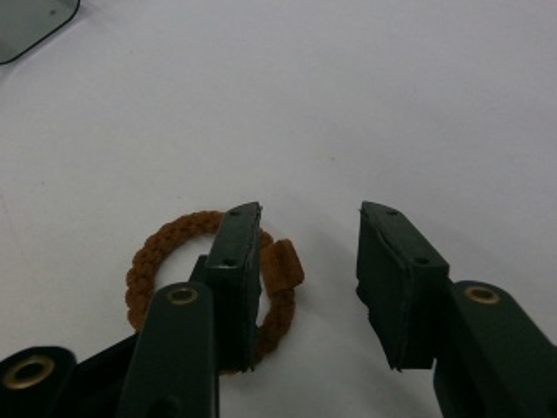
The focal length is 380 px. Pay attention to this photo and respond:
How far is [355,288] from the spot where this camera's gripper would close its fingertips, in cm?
2.5

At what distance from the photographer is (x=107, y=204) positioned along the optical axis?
0.140 metres

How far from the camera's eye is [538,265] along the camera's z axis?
12.2 cm

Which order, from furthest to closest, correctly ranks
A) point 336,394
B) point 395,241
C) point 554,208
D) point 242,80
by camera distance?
point 242,80 → point 554,208 → point 336,394 → point 395,241

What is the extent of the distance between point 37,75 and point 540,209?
0.212 meters

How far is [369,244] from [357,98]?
83mm

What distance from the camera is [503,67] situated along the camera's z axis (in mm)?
158

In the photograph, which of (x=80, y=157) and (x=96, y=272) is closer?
(x=96, y=272)

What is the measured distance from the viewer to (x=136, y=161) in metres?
0.147

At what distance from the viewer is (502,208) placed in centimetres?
13.1

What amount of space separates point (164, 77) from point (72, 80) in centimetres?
4.2

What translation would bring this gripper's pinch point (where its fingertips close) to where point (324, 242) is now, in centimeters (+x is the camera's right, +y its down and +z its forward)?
(0.7, 0.3, 1.6)

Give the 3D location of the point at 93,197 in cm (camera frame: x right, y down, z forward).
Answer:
(-7.0, -0.4, 14.1)

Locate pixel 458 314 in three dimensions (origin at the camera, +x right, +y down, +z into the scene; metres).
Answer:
(0.031, 0.018, 0.065)

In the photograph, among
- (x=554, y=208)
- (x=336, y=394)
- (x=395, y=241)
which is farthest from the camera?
(x=554, y=208)

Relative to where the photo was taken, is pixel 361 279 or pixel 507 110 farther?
pixel 507 110

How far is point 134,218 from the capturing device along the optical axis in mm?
136

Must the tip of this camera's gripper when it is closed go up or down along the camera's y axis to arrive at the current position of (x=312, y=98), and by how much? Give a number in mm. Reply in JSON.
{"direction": "up", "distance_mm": 54}

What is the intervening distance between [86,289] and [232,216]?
68mm

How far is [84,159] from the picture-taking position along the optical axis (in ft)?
0.488

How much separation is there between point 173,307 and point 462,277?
3.75 inches

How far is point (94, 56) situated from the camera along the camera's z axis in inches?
6.80

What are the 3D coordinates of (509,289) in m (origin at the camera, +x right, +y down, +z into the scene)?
(0.073, 0.026, 0.119)

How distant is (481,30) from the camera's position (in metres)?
0.167

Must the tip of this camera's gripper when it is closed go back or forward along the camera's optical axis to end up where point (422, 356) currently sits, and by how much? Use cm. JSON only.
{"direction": "back", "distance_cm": 3.6}

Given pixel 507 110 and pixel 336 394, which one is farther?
pixel 507 110

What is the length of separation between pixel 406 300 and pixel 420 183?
7.3 cm
